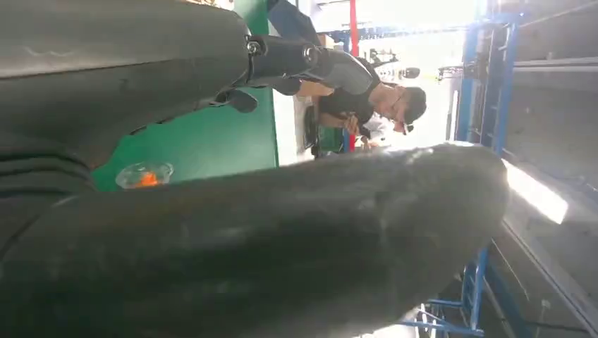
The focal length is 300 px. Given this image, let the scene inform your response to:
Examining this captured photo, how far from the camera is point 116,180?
1.246 ft

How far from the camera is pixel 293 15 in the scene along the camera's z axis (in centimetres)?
84.1

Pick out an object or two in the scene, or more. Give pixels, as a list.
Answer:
- bottle cap (142,175)
